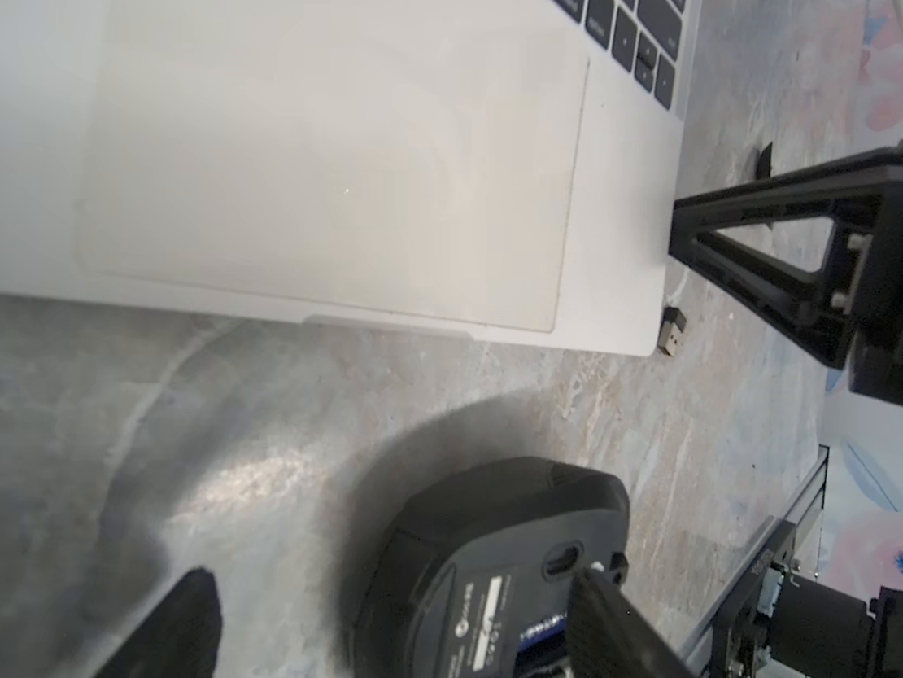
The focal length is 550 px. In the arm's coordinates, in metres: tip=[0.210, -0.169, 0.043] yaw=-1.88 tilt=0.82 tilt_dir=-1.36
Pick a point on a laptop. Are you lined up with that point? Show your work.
Laptop: at (237, 49)
Where the gripper would land if lowered straight down: (295, 516)
Error right in the image: about -0.013 m
Error up in the image: about 0.088 m
Image right, in the arm's axes = (cos(yaw), sin(yaw)) = (cos(-1.88), sin(-1.88)) = (-0.304, -0.953)
Image up, in the arm's axes = (-sin(yaw), cos(yaw)) = (0.953, -0.304)
Move = error right * image right + error up * image up = -0.013 * (-0.304, -0.953) + 0.088 * (0.953, -0.304) = (0.088, -0.014) m
Goal = tip + move = (0.210, -0.169) + (0.088, -0.014) = (0.298, -0.183) m
Length of the move = sqrt(0.088^2 + (-0.014)^2) = 0.089 m
Lined up (within 0.02 m)? 0.089 >= 0.02, so no
